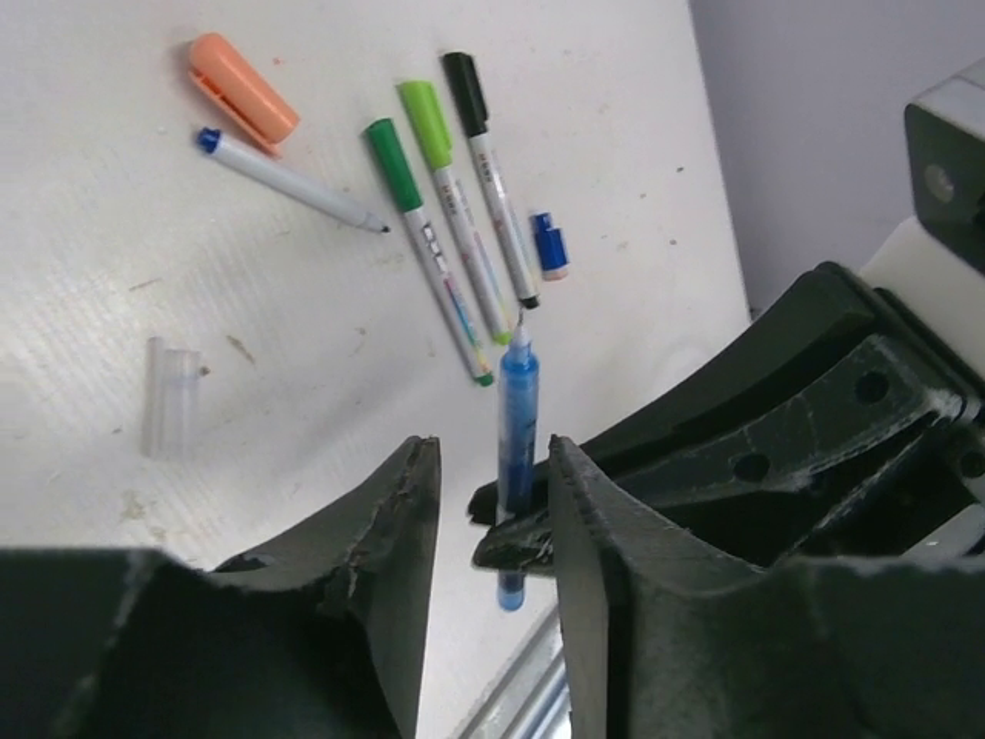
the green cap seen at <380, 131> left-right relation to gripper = left
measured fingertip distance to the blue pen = 1.0 in
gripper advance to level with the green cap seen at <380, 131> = 6.9 in
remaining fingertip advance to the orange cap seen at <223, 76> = 5.2 in
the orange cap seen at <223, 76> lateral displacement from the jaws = left 3.8 in
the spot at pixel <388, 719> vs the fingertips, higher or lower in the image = lower
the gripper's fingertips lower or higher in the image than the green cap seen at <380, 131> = lower
